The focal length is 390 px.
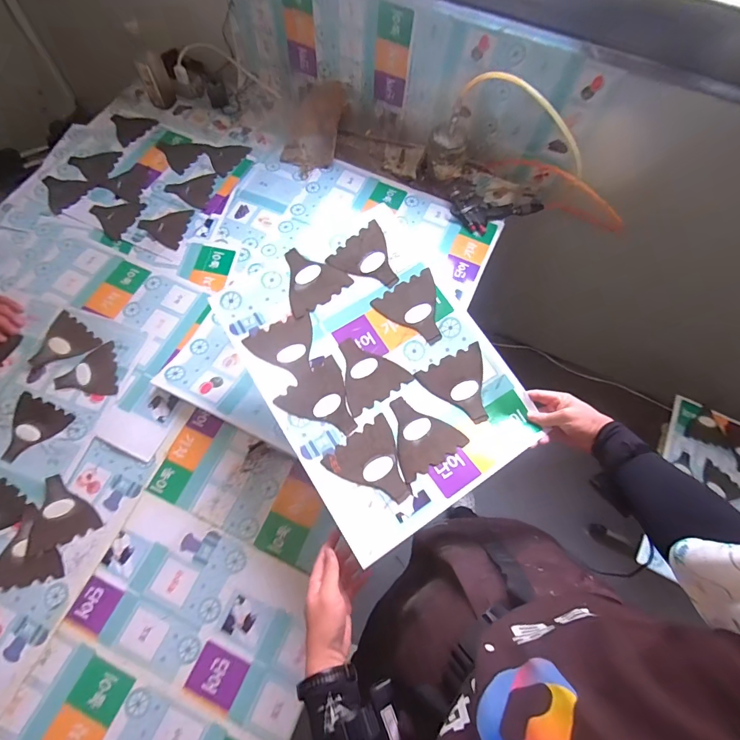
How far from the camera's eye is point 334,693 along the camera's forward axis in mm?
452

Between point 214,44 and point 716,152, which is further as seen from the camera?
point 214,44

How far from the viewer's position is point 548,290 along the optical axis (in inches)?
53.93

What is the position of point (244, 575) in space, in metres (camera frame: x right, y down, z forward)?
(-0.220, 0.361, 0.688)

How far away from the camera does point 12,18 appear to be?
3.926ft

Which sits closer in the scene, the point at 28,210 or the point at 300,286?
the point at 300,286

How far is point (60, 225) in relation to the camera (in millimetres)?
937

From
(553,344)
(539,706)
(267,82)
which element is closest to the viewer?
(539,706)

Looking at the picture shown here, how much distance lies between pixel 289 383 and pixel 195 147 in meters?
0.793

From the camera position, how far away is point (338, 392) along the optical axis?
64.1 cm

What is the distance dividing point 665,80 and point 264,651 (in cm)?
117.3

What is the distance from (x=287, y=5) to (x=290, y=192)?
1.305 feet

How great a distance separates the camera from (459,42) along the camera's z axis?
0.804 metres

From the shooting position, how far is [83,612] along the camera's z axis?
661mm

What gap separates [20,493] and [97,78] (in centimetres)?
150.1

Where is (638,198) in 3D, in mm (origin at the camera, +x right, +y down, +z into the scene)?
(608, -387, 885)

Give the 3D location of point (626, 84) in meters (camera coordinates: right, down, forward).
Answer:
(0.465, -0.518, 0.710)

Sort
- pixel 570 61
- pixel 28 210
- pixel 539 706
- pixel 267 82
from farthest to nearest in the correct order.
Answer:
pixel 267 82 → pixel 28 210 → pixel 570 61 → pixel 539 706

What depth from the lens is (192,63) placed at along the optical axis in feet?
3.503

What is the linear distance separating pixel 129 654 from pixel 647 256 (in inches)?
54.31

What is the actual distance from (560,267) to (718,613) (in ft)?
3.834

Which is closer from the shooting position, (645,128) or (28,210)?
(645,128)

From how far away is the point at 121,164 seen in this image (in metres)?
1.004
